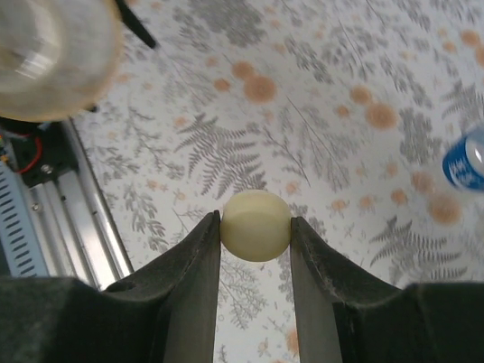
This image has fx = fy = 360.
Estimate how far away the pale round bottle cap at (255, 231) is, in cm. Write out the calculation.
Real size ≈ 2.9 cm
Edge pixels: (255, 190), (255, 261)
Size in pixels = 261 - 190 = 71 px
Distance = focal length · real size / size in pixels = 360 · 2.9 / 71 = 14.7 cm
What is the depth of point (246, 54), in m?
0.531
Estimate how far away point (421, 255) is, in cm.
42.4
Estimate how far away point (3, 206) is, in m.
0.460
